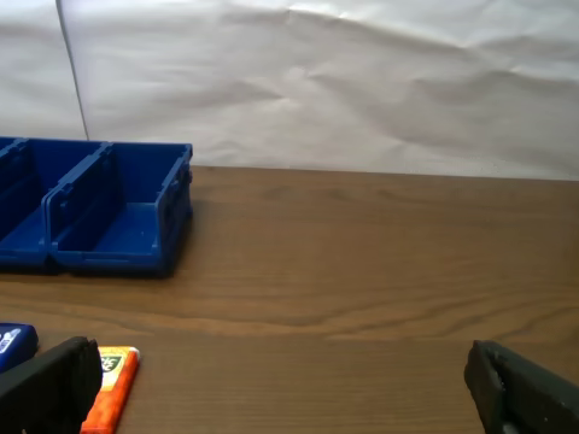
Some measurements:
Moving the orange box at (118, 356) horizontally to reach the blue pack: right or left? left
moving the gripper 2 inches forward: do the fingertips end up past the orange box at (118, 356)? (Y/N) N
